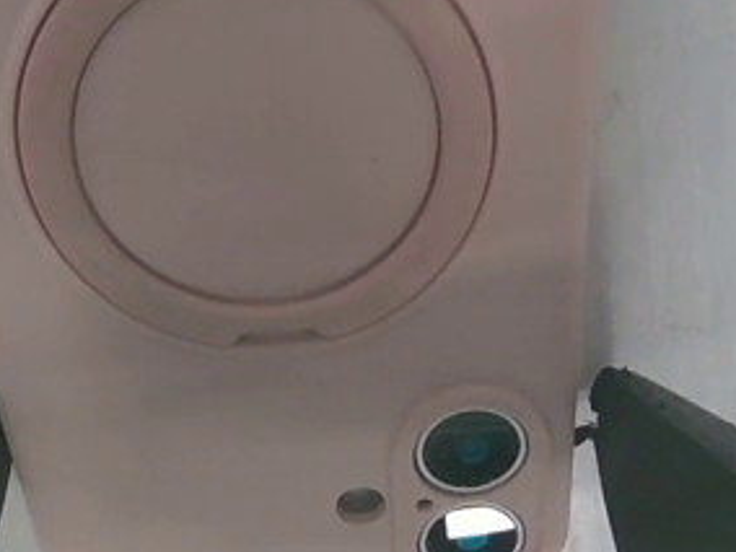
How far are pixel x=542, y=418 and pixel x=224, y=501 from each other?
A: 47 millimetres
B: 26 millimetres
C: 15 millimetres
A
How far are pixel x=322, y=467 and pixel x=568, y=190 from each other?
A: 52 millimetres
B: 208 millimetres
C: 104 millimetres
A
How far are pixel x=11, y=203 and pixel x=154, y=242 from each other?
18 millimetres
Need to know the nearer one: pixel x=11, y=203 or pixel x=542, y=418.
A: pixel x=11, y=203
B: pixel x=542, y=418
A
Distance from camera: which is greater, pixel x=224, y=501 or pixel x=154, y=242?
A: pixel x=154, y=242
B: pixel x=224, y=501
B
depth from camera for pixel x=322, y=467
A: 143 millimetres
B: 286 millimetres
A
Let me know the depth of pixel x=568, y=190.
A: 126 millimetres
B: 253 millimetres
A
